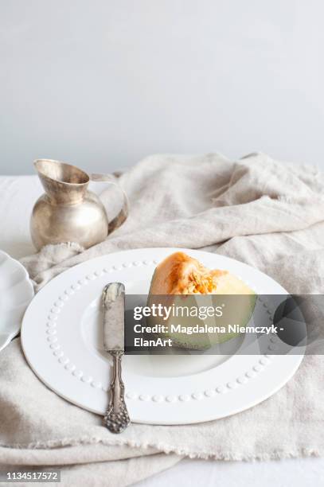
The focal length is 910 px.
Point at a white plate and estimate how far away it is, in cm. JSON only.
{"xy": [143, 377], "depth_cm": 83.9}
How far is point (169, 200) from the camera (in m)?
1.23
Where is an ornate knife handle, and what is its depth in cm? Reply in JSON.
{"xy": [116, 398], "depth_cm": 81.0}
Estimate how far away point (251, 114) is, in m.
1.50
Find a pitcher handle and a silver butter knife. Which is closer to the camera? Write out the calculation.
Pitcher handle: pixel (125, 197), depth ≈ 113.5 cm
Silver butter knife: pixel (117, 352), depth ≈ 86.4 cm
Comparison: 86.4 < 113.5
Closer to the camera: silver butter knife
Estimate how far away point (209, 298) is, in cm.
86.7
